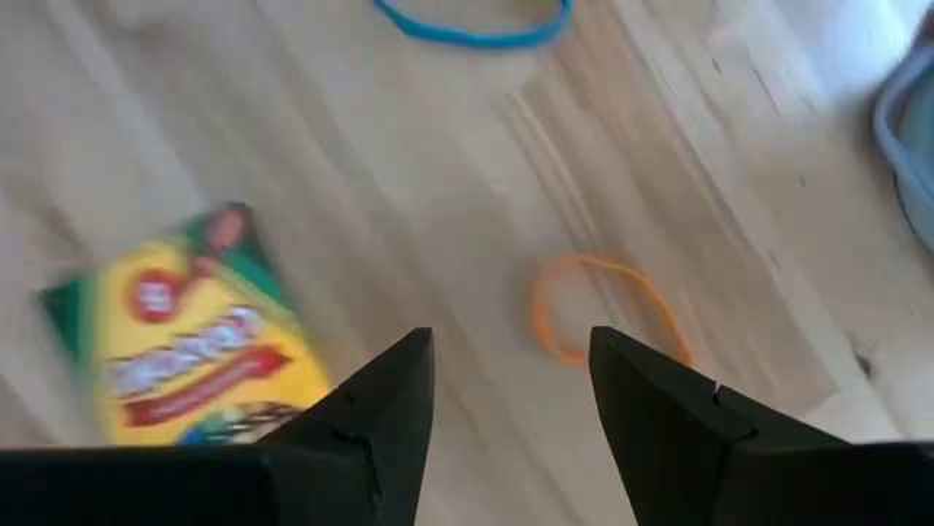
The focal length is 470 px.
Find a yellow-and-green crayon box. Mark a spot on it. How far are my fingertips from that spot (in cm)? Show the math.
Where the fingertips would meet: at (521, 341), depth: about 10.9 cm
Yellow-and-green crayon box: at (196, 363), depth: about 15.8 cm
Forward = object depth - fingertip depth = 15.8 - 10.9 = 4.9 cm
Right of the fingertips: about -10.6 cm
Down from the fingertips: about 1.6 cm
Total distance = sqrt(forward^2 + right^2 + down^2) = sqrt(4.9^2 + (-10.6)^2 + 1.6^2) = 11.8 cm
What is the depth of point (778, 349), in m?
0.20
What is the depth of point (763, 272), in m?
0.20
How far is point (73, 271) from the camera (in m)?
0.17
